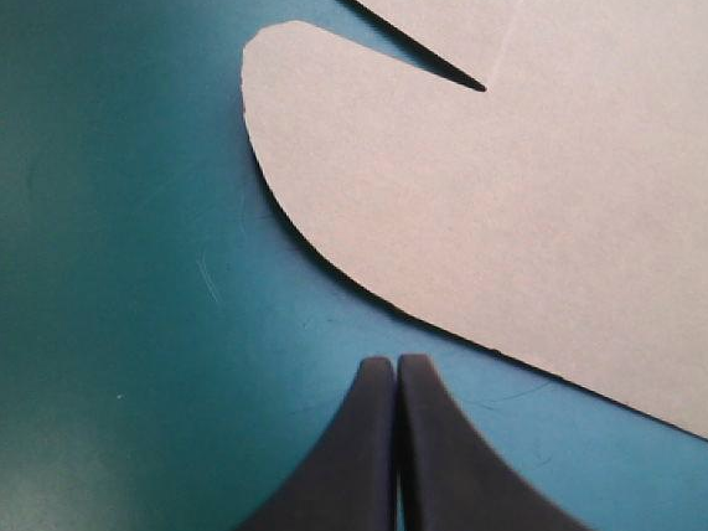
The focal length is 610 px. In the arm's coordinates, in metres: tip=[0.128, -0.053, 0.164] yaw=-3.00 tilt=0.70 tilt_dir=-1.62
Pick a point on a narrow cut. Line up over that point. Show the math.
Narrow cut: pixel (432, 67)
Where the gripper would land: (353, 422)
Error right in the picture ≈ 0.033 m
Error up in the picture ≈ 0.141 m
Picture right, in the arm's axes = (cos(yaw), sin(yaw)) = (cos(-3.00), sin(-3.00)) = (-0.990, -0.141)
Picture up, in the arm's axes = (-sin(yaw), cos(yaw)) = (0.141, -0.990)
Move = error right × picture right + error up × picture up = 0.033 × (-0.990, -0.141) + 0.141 × (0.141, -0.990) = (-0.013, -0.144) m
New position = tip + move = (0.128, -0.053) + (-0.013, -0.144) = (0.115, -0.197) m
Length of the move = √((-0.013)² + (-0.144)²) = 0.145 m
Lined up before the move (within 0.02 m)? 0.145 ≥ 0.02, so no
